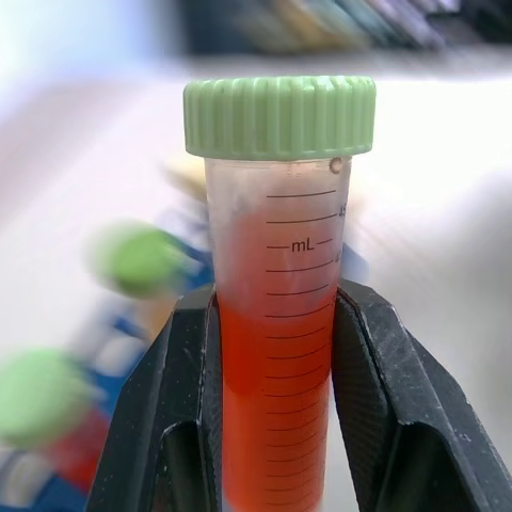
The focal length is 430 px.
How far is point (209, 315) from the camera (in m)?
0.081
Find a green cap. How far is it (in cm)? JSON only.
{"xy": [278, 117], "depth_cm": 6.3}
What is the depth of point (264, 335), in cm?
8.0
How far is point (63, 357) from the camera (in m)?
0.154
